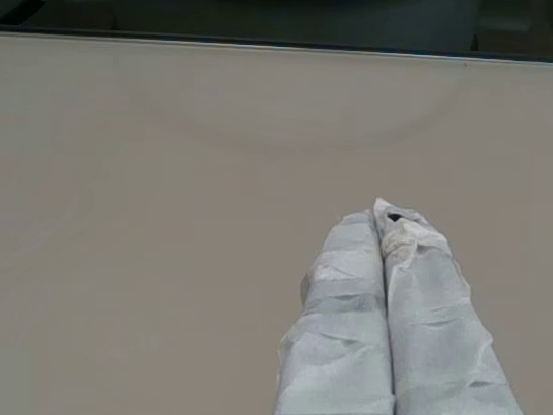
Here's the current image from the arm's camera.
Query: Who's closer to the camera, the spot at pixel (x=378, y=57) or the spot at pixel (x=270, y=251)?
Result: spot at pixel (x=270, y=251)
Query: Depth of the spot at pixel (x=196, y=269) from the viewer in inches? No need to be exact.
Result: 11
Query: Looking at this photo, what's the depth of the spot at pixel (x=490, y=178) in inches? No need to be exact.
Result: 12
